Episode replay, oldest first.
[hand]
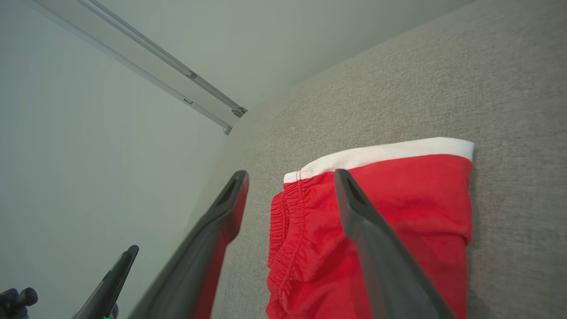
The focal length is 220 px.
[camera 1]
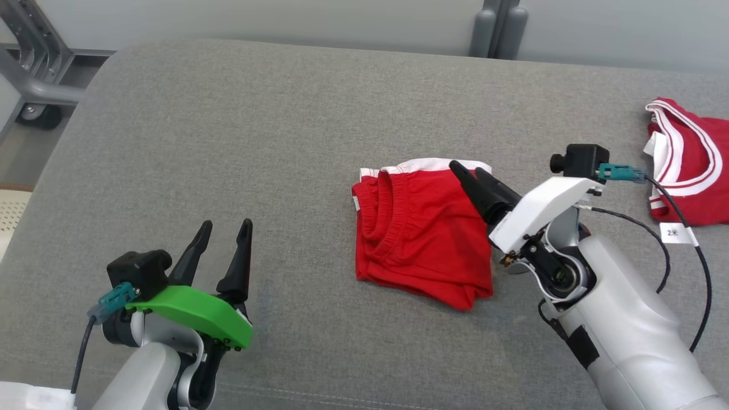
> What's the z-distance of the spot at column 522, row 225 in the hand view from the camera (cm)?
That's 11.6 cm.
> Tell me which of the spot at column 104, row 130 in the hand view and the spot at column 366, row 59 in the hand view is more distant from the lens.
Farther: the spot at column 104, row 130 in the hand view
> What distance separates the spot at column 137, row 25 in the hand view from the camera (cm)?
73.7 cm.
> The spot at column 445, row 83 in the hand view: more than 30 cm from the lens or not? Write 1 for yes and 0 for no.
0
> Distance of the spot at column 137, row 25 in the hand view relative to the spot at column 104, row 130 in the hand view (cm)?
The distance is about 38.6 cm.
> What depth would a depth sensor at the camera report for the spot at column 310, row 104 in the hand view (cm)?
Close to 33.5 cm.
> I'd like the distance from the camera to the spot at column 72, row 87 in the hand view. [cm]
I'd say 67.1 cm.
